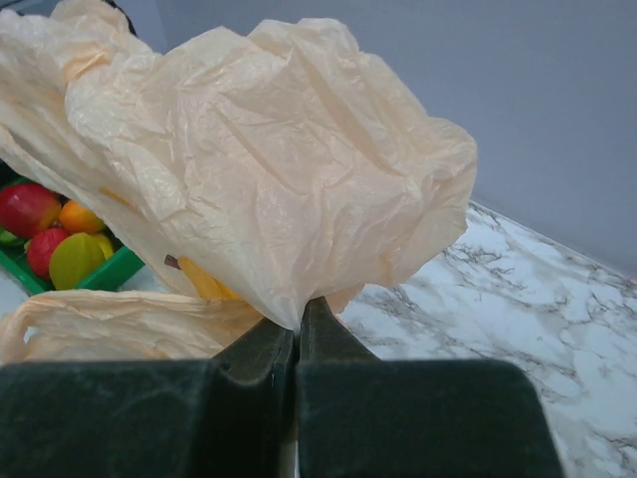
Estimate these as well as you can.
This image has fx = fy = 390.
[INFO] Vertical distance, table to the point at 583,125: 0.180 metres
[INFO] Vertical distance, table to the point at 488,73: 0.201 metres
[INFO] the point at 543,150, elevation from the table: 0.127 metres
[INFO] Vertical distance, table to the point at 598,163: 0.141 metres
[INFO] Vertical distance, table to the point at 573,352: 0.000 metres
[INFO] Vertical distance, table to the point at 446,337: 0.000 metres
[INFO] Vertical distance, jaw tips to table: 0.340 metres
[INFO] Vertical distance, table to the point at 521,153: 0.110 metres
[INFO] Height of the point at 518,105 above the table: 0.174 metres
